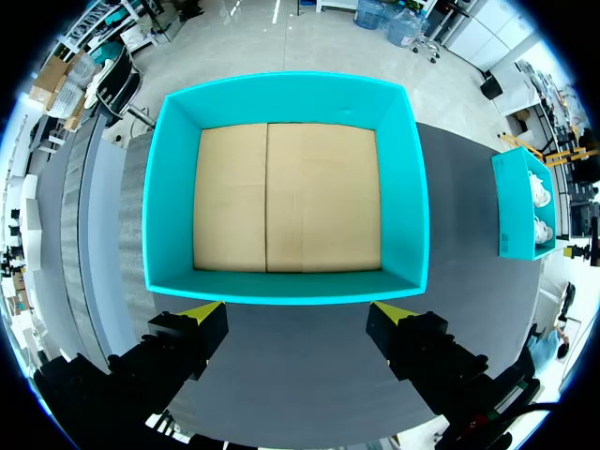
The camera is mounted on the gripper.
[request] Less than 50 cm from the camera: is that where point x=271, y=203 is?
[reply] Yes.
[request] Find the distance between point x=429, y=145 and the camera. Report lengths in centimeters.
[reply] 34.8 cm.
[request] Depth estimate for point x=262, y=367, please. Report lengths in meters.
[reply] 0.345 m.
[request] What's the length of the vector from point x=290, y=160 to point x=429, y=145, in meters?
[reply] 0.320 m.
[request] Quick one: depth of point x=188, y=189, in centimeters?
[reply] 31.9 cm.
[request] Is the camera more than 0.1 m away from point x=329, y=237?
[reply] Yes.
